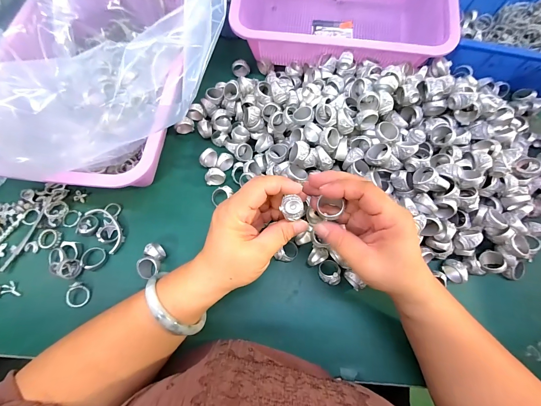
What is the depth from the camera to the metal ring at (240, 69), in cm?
41.3
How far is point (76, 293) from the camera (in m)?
0.293
